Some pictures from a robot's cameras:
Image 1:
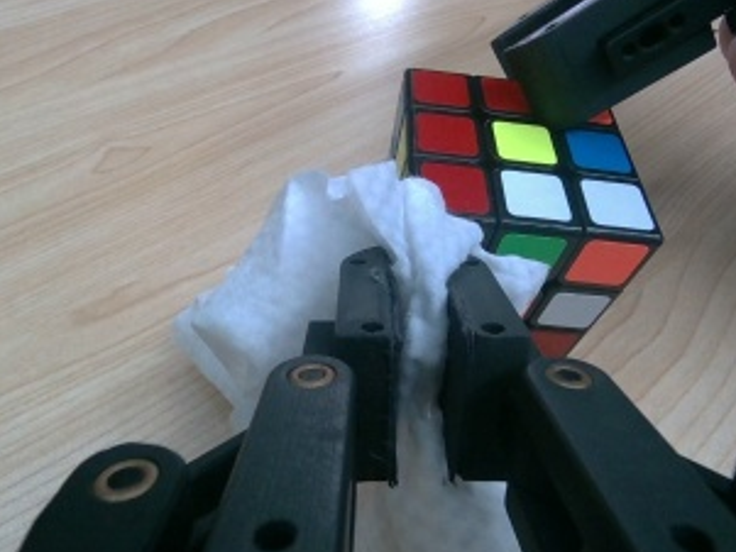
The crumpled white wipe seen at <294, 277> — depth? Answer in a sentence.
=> The crumpled white wipe seen at <294, 277> is at a depth of 0.103 m.
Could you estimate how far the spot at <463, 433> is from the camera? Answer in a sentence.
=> The distance between the lens and the spot at <463, 433> is 0.079 m.
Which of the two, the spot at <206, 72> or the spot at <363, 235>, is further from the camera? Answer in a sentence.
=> When the spot at <206, 72> and the spot at <363, 235> are compared by camera distance, the farther is the spot at <206, 72>.
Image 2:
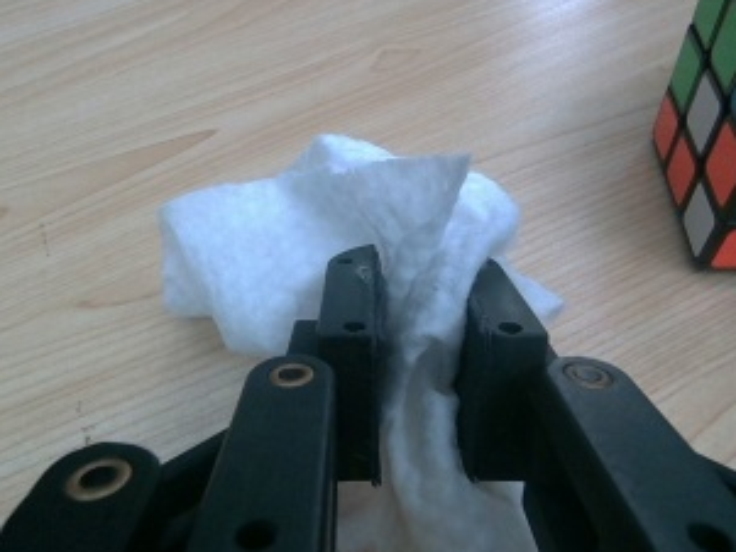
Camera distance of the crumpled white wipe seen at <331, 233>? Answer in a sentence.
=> The camera sees the crumpled white wipe seen at <331, 233> at a depth of 0.103 m.
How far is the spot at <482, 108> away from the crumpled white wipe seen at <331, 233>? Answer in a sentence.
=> The real-world distance between the spot at <482, 108> and the crumpled white wipe seen at <331, 233> is approximately 0.107 m.
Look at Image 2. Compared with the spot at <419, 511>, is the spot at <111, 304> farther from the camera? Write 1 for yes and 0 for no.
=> 1
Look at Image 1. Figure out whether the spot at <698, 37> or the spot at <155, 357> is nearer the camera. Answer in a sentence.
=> Between the spot at <155, 357> and the spot at <698, 37>, the one that comes first in depth is the spot at <698, 37>.
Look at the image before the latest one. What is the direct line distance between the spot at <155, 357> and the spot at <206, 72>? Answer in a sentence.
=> A straight line from the spot at <155, 357> to the spot at <206, 72> would be 0.139 m long.
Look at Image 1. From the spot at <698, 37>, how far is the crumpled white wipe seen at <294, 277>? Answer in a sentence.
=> Taking depth into account, the spot at <698, 37> and the crumpled white wipe seen at <294, 277> are 0.103 m apart.
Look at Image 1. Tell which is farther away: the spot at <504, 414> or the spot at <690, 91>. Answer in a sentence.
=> Seen from the camera, of the spot at <504, 414> and the spot at <690, 91> the further one is the spot at <690, 91>.
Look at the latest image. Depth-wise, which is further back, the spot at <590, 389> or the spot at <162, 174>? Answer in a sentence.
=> Of the spot at <590, 389> and the spot at <162, 174>, the one sitting further away is the spot at <162, 174>.
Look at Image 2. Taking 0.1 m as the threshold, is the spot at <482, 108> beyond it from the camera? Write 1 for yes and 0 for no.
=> 1
